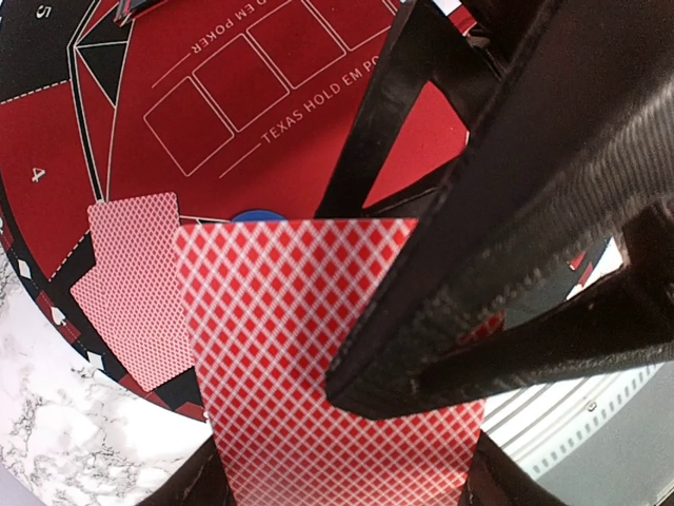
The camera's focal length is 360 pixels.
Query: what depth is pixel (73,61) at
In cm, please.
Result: About 15.3 cm.
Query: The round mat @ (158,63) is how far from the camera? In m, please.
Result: Looks like 0.161 m.
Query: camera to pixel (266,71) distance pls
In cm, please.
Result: Approximately 16.8 cm.
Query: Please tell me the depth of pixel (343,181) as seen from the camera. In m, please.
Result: Roughly 0.100 m.
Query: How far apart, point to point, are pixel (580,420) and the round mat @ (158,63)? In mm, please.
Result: approx 425 mm
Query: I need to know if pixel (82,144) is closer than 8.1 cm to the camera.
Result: no
